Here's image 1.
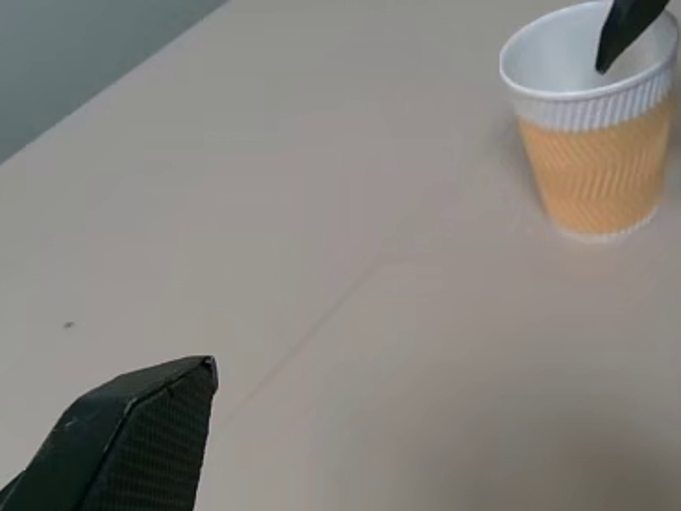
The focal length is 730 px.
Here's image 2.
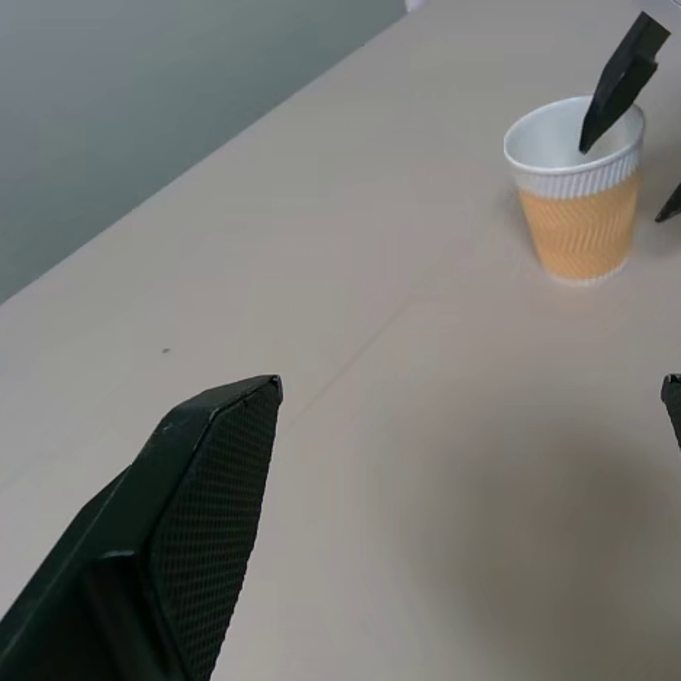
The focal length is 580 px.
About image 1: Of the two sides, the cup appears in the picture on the right.
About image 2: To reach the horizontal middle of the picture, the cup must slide left.
